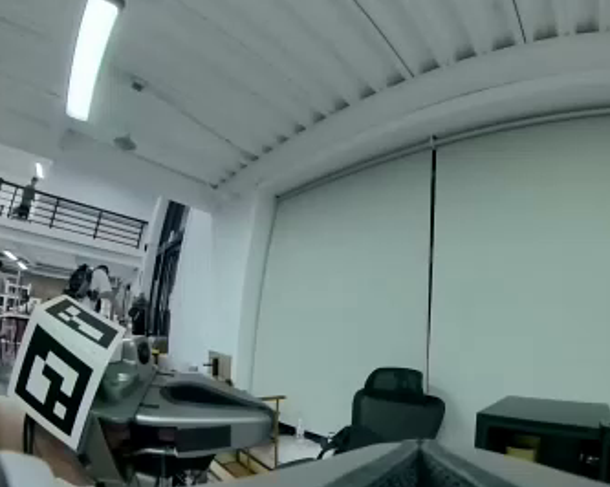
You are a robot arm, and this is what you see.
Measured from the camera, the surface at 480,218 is 139 cm away.
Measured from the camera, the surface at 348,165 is 246 cm away.
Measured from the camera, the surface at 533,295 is 102 cm away.
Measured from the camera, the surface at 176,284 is 481 cm away.
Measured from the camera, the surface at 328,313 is 210 cm away.
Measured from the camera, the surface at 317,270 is 235 cm away.
